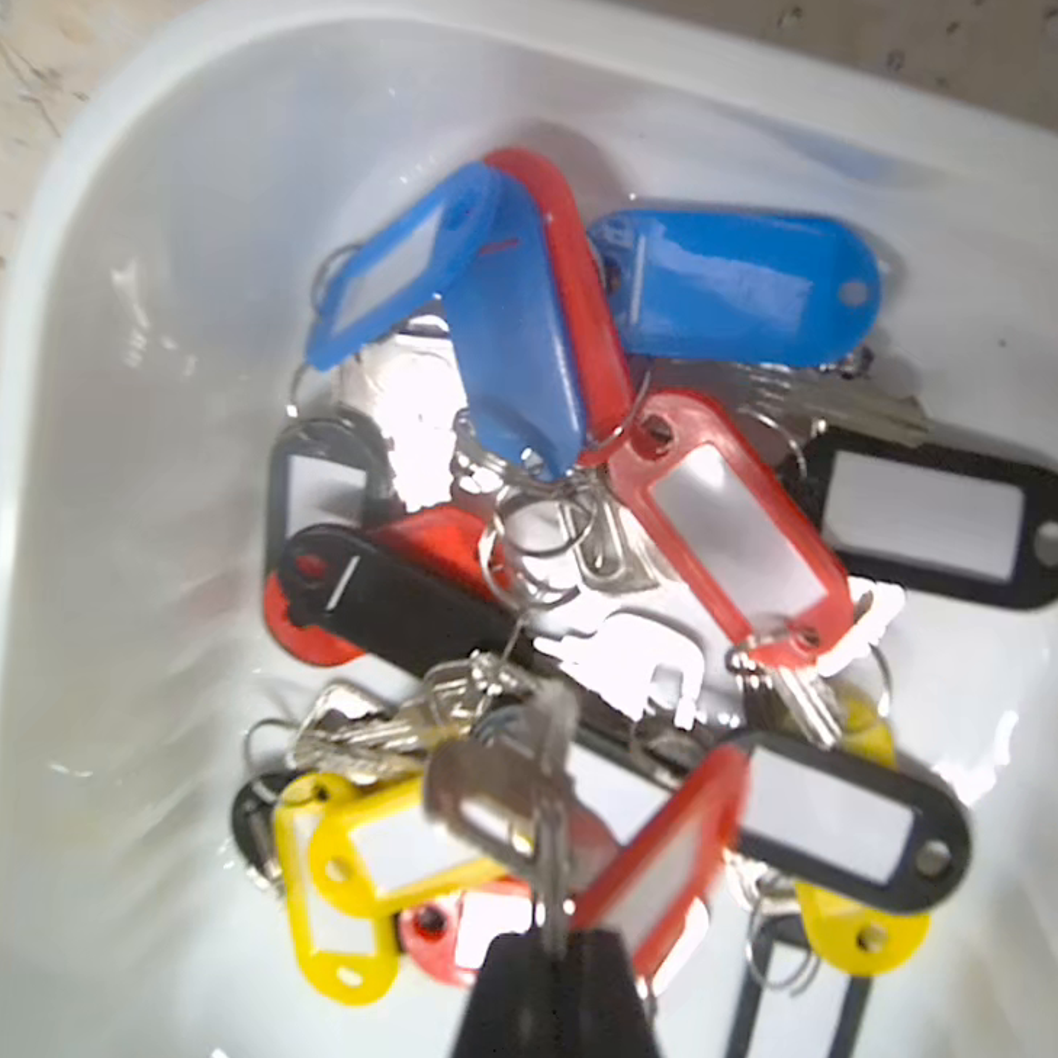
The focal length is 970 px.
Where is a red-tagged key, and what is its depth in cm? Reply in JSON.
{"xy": [690, 478], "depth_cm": 15.4}
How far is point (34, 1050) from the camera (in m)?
0.166
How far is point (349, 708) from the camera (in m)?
0.191
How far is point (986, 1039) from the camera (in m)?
0.174
